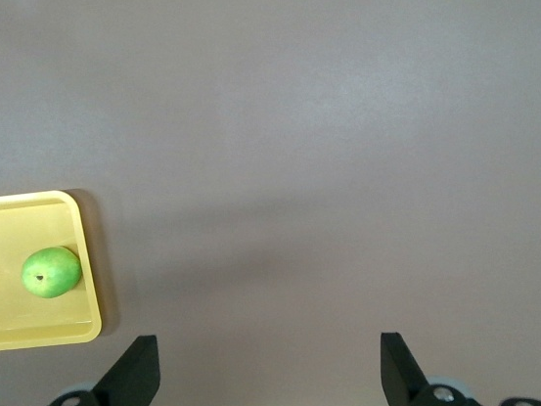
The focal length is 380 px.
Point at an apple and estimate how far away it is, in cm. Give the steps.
Position in the image: (51, 271)
Opposite edges: (40, 250), (62, 294)
Size in pixels = √((62 − 40)² + (294 − 250)²) = 49 px
Real size ≈ 8.0 cm
Depth = focal length × real size ÷ size in pixels = 380 × 8.0 ÷ 49 = 62.0 cm
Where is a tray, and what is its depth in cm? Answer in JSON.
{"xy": [37, 333], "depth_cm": 66.1}
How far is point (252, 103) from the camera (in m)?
0.60
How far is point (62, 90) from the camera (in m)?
0.61
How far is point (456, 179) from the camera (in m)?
0.60
